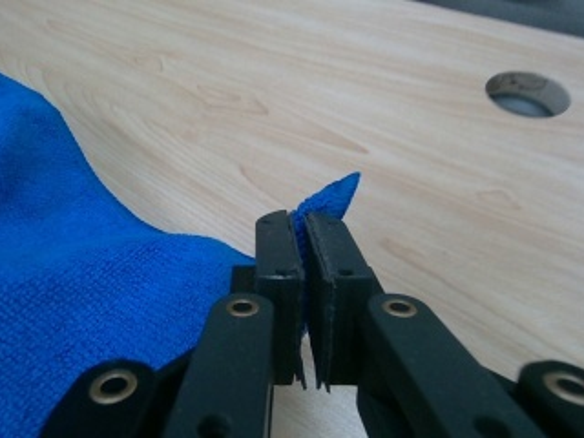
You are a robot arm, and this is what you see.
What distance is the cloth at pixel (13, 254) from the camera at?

around 14.1 cm

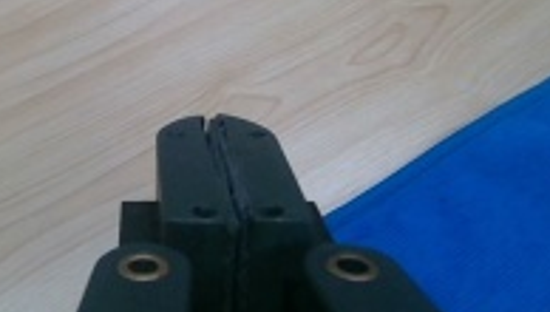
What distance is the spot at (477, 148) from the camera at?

around 26.2 cm

